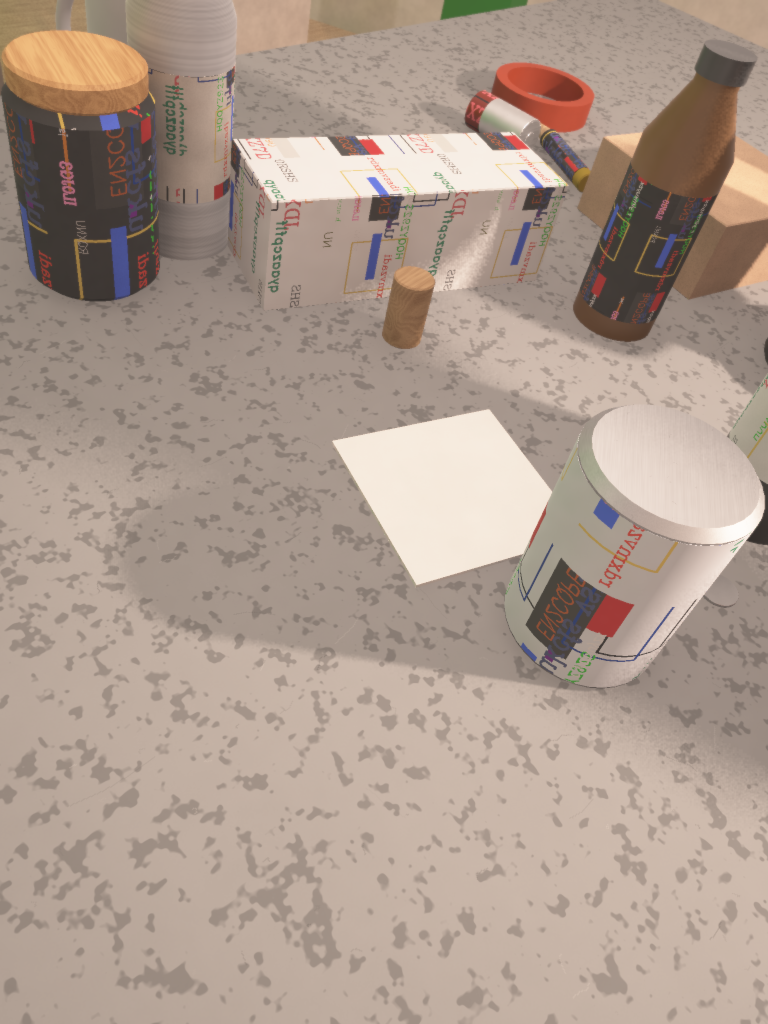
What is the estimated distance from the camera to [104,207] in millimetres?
449

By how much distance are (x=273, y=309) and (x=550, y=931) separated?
14.88 inches

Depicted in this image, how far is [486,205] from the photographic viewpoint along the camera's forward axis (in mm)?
529

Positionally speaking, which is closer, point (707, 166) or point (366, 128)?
point (707, 166)

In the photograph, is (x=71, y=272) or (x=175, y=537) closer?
(x=175, y=537)

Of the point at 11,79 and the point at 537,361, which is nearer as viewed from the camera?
the point at 11,79

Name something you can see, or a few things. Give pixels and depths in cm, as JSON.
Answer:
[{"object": "coin", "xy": [722, 593], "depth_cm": 42.4}, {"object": "can", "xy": [629, 542], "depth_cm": 30.3}]

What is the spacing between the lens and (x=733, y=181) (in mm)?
627

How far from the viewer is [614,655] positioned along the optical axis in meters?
0.349

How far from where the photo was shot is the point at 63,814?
0.979ft

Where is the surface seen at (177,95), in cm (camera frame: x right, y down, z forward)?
(-11.5, -23.2, 46.3)

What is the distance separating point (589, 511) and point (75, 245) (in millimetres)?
326

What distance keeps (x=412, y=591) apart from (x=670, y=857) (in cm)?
15.5

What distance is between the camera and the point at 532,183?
0.536m

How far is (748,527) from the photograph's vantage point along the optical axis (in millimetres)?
303

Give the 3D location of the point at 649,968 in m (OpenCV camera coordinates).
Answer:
(0.095, 0.164, 0.298)

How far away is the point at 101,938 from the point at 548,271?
511 millimetres

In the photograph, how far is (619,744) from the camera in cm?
35.7
